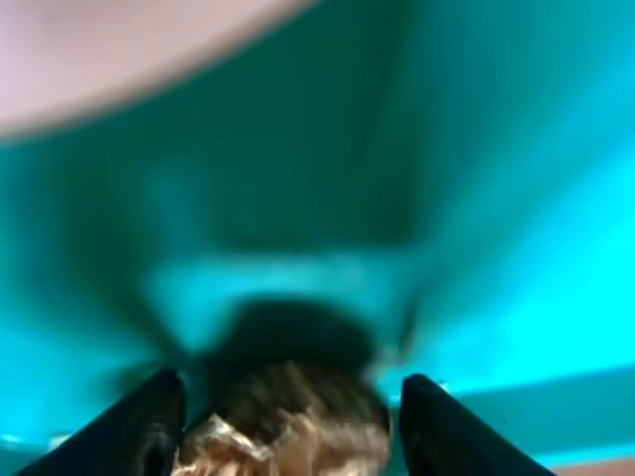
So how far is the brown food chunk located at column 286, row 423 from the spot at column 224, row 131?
Approx. 0.059 meters
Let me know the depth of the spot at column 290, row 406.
Approx. 0.089 meters
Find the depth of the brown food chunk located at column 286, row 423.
Approx. 0.087 meters
